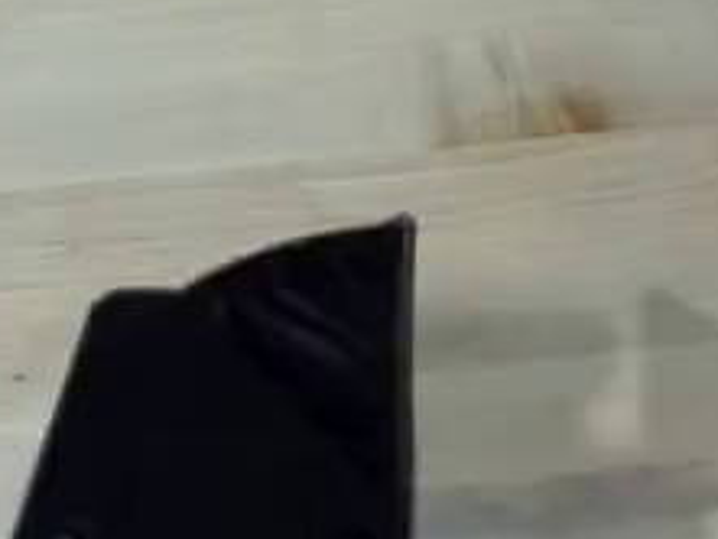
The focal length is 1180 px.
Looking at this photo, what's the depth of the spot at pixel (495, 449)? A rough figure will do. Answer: 0.48 m.
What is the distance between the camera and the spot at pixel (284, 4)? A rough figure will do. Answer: 0.50 m.
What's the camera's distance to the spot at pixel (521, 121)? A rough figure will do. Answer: 0.49 m.
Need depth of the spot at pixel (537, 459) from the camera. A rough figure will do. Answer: 0.48 m.
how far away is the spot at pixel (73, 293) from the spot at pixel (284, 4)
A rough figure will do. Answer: 0.15 m.
